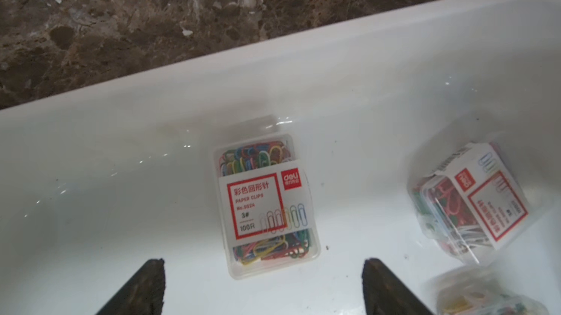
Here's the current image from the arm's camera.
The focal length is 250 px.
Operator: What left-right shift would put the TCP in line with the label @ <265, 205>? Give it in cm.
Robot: Right: 0.2 centimeters.
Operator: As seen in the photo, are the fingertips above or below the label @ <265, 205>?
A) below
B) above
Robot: A
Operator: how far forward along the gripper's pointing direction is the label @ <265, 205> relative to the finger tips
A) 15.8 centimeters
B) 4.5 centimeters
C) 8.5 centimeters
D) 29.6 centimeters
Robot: B
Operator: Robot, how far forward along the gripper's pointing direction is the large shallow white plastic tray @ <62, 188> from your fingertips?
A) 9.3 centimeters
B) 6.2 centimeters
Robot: B
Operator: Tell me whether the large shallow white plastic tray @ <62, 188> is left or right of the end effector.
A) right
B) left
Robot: B
